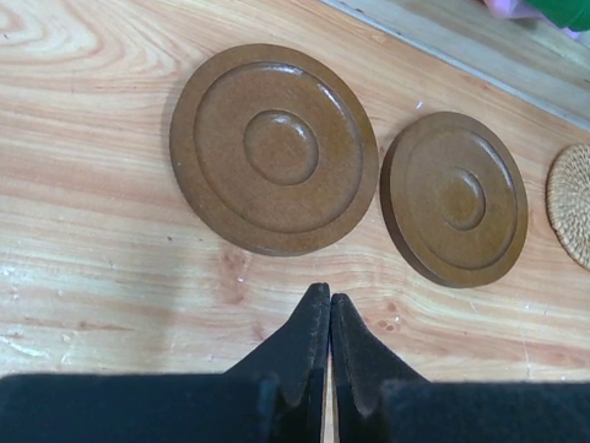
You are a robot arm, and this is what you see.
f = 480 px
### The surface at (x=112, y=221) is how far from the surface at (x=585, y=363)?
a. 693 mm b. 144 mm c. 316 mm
c

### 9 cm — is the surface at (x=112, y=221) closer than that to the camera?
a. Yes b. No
b

